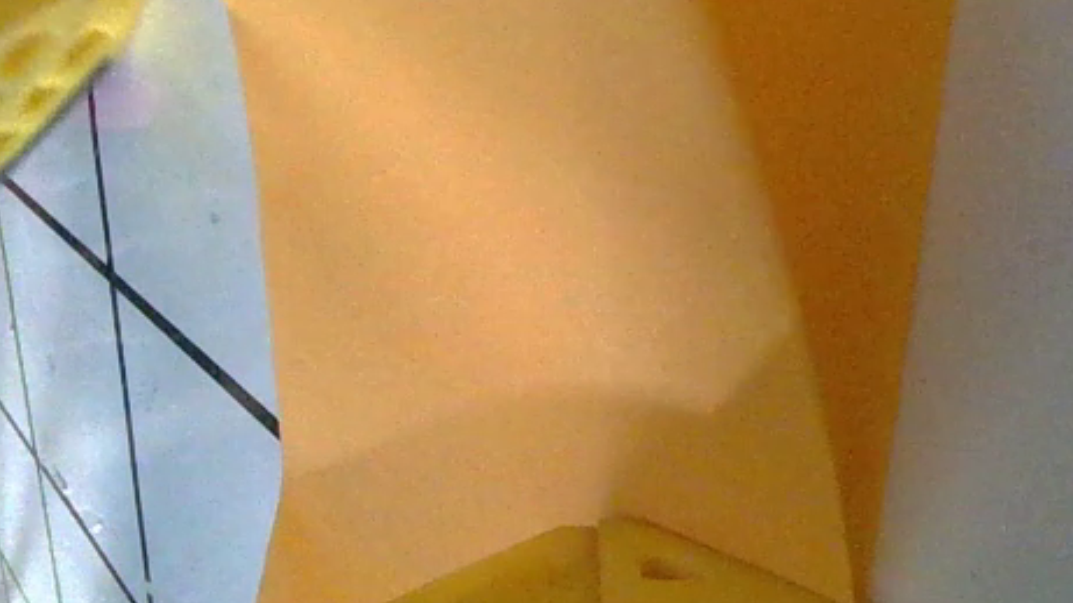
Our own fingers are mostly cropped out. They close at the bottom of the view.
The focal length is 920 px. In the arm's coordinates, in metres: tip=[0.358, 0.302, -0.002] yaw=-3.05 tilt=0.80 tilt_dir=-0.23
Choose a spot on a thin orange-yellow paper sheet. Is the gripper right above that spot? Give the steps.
Thin orange-yellow paper sheet: at (538, 329)
Spot straight below the gripper: (606, 571)
Offset right in the image ≈ -0.008 m
Offset up in the image ≈ 0.024 m
Image right, in the arm's axes = (cos(yaw), sin(yaw)) = (cos(-3.05), sin(-3.05)) = (-0.996, -0.091)
Image up, in the arm's axes = (-sin(yaw), cos(yaw)) = (0.091, -0.996)
Move = offset right · image right + offset up · image up = -0.008 · (-0.996, -0.091) + 0.024 · (0.091, -0.996) = (0.010, -0.023) m
Goal = tip + move = (0.358, 0.302) + (0.010, -0.023) = (0.368, 0.279) m
Length of the move = √(0.010² + (-0.023)²) = 0.025 m
Lined up (within 0.02 m)? 0.025 ≥ 0.02, so no
